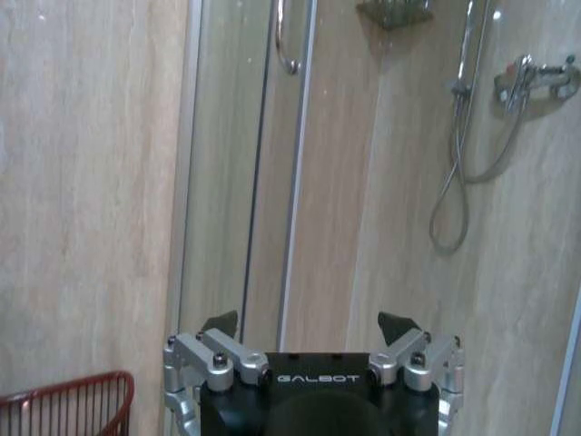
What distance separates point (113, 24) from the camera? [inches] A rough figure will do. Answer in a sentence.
I'd estimate 28 inches.
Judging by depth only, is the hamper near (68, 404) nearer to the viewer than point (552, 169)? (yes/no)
Yes.
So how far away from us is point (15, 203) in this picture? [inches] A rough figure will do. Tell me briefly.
26 inches.
